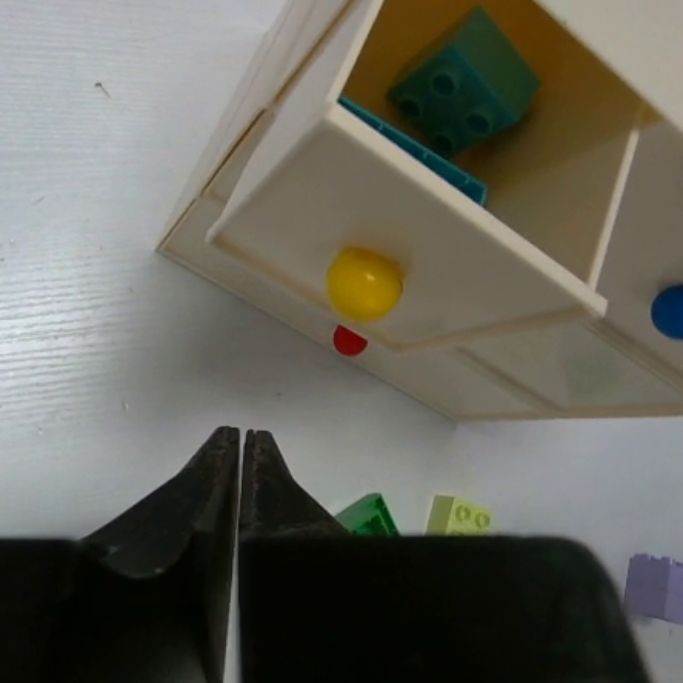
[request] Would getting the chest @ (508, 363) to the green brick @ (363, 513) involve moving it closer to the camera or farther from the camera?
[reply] closer
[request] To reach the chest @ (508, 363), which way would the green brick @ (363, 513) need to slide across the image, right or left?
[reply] right
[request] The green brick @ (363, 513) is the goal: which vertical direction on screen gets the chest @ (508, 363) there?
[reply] down
